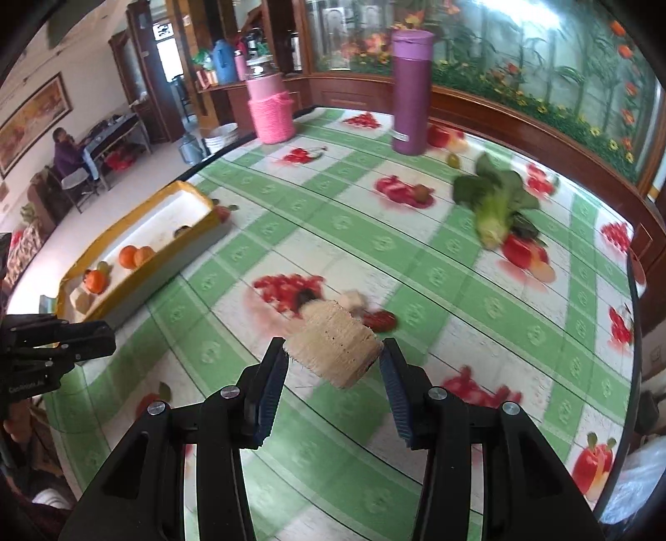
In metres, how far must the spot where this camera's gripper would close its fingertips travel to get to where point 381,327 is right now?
0.087

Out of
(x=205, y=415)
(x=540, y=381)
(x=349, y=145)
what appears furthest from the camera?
(x=349, y=145)

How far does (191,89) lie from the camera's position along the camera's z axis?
61.34 inches

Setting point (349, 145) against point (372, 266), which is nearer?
point (372, 266)

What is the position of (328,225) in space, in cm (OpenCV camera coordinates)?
(-0.3, -6.2, 29.7)

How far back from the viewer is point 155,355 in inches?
8.38

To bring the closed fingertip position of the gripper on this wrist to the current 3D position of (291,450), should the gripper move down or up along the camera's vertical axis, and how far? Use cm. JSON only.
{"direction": "down", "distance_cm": 9.6}

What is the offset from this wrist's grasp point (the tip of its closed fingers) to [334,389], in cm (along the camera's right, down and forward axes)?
(0.2, 5.2, 6.1)

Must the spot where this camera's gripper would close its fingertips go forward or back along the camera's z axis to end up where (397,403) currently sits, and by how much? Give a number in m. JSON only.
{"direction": "back", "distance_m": 0.045}

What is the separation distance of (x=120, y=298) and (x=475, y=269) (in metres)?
0.397

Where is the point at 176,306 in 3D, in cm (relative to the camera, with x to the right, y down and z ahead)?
(-17.2, 3.2, 24.8)

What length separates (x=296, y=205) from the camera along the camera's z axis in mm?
325

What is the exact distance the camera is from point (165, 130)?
2.691m

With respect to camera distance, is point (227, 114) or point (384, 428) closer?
point (384, 428)

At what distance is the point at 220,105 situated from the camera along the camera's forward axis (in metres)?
1.626

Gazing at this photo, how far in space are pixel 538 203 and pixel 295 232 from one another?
316mm

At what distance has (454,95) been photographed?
774 mm

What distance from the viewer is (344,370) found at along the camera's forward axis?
4.15 inches

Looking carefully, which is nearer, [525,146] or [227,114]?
[525,146]

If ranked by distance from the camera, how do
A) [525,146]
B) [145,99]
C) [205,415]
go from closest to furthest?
1. [205,415]
2. [525,146]
3. [145,99]

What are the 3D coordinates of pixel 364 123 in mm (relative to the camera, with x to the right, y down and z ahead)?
(74, -336, 484)

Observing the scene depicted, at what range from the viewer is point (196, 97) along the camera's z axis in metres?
1.612

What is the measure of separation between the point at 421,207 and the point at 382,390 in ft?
0.747

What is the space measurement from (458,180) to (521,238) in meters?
0.118

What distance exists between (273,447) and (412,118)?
45.8 cm

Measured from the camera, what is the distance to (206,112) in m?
1.711
